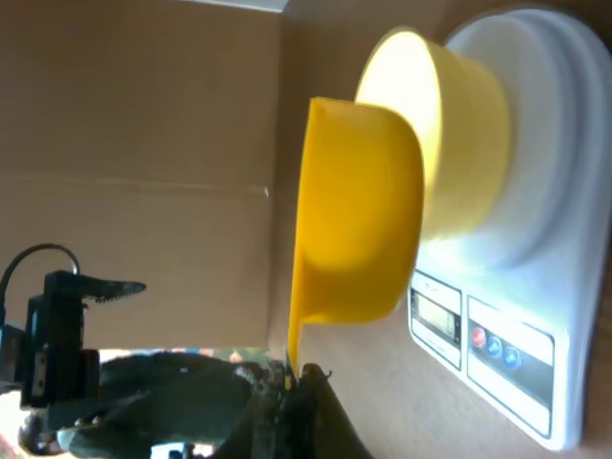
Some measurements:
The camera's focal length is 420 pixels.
> Could you figure out which of pixel (118, 444) and pixel (145, 304) is farther away?
Pixel (145, 304).
> Could you figure out which of pixel (7, 186) and pixel (480, 288) is farther away?
Pixel (7, 186).
> Could you figure out which of pixel (598, 127) and pixel (349, 333) is farther away?
Pixel (349, 333).
> Report the depth value at pixel (4, 114). Give it in inches.
Approx. 35.0 inches.
> What is the true 3D distance from pixel (145, 304) to pixel (7, 186)? Give it in inches.
Approx. 15.8 inches.
